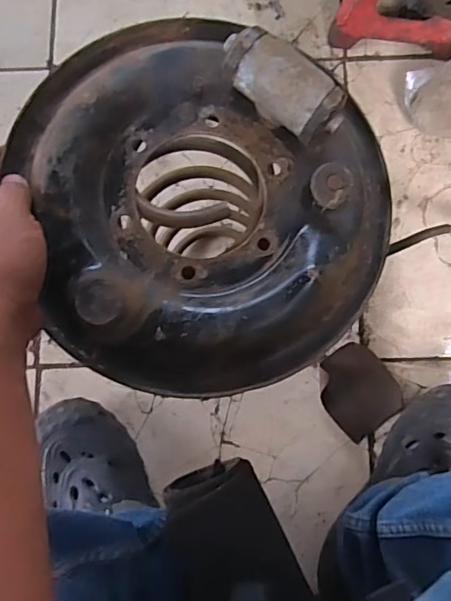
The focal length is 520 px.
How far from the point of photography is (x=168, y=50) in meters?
0.37

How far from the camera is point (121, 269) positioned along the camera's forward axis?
0.35 m

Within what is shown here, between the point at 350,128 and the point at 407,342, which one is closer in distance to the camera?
the point at 350,128

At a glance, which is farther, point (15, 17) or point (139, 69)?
point (15, 17)

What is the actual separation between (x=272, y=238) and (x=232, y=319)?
0.07 meters

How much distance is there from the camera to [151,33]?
386 mm

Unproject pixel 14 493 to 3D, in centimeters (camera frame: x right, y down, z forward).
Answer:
(-10.6, 9.6, 27.4)

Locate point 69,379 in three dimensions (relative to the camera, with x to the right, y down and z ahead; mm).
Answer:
(-192, 97, 659)

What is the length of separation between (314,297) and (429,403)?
0.33 meters

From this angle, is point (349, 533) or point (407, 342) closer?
point (349, 533)

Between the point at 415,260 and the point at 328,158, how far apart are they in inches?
12.74

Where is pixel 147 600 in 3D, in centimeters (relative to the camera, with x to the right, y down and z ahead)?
(-7.2, 28.2, 51.7)

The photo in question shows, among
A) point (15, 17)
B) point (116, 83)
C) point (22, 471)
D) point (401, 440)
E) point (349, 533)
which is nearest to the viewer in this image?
point (22, 471)

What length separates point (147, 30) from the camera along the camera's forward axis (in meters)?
0.39

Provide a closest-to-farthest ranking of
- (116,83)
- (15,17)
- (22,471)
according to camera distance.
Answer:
(22,471)
(116,83)
(15,17)

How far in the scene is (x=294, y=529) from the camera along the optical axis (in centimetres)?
63.5

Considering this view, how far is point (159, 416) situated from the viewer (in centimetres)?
65.6

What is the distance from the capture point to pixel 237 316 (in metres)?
0.34

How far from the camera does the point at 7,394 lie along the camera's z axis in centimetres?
29.7

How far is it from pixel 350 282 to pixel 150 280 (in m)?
0.14

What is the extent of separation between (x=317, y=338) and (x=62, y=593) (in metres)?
0.29

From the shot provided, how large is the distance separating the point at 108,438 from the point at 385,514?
0.30m

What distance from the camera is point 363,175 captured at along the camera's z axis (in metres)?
0.39
